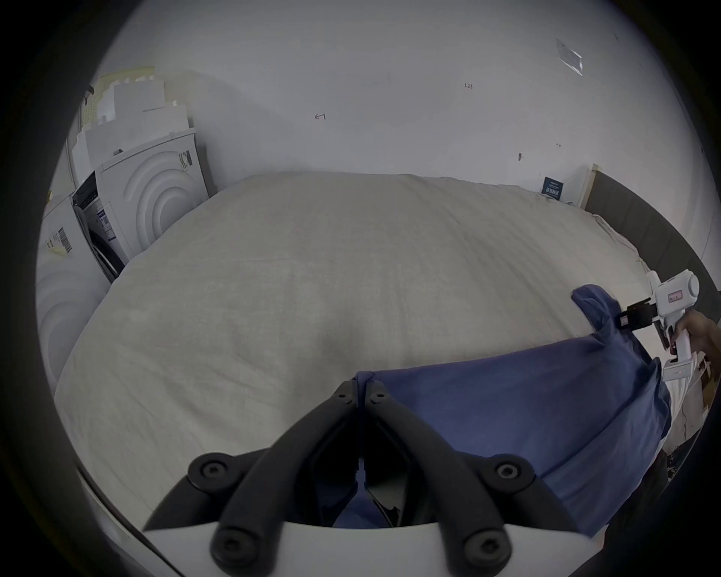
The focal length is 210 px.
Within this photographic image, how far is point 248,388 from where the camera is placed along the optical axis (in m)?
0.19

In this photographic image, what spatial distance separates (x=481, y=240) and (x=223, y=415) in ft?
1.68

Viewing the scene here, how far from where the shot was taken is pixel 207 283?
301 mm

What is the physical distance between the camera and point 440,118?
0.70 m

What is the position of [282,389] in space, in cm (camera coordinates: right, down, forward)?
(-7.9, 10.2, 19.1)

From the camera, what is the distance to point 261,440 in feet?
0.50

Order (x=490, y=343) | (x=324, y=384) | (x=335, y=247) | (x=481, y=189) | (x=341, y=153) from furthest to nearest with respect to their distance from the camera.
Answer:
(x=341, y=153)
(x=481, y=189)
(x=335, y=247)
(x=490, y=343)
(x=324, y=384)

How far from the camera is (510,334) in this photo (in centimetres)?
23.3

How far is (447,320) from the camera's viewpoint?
0.828ft

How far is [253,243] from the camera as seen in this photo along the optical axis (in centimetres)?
38.3

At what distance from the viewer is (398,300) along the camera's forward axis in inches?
10.94

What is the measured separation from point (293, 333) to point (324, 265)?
12.8cm

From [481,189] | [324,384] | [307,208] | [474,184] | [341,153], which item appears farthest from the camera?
[341,153]

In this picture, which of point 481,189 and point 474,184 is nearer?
point 481,189

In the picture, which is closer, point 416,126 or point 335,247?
point 335,247

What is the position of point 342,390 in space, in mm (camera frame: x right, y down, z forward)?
(-9, 50, 98)

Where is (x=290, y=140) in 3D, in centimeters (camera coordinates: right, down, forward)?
(-32.0, -68.1, 79.2)

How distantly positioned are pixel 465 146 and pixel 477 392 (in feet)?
3.44

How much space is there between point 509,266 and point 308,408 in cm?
39.4

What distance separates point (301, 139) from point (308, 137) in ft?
0.12

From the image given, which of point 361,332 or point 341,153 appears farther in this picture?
point 341,153

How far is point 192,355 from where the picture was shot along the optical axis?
207mm

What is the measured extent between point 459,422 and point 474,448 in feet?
0.10
